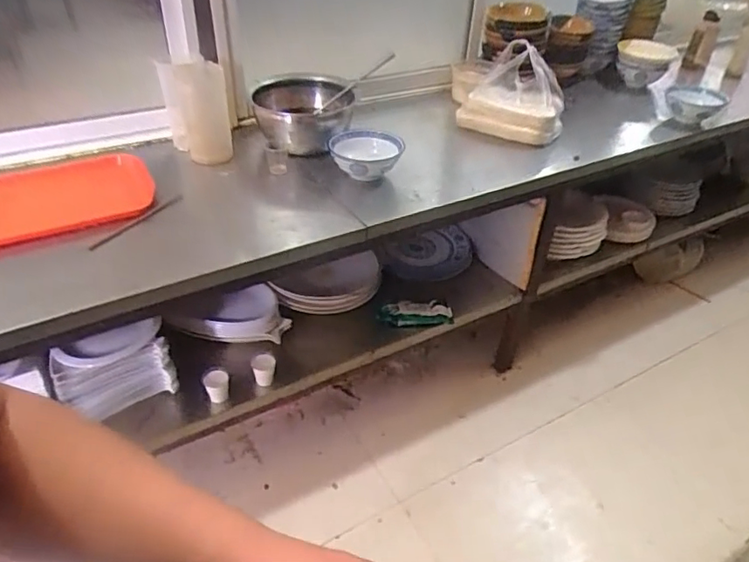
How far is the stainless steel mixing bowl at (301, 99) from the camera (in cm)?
141.9
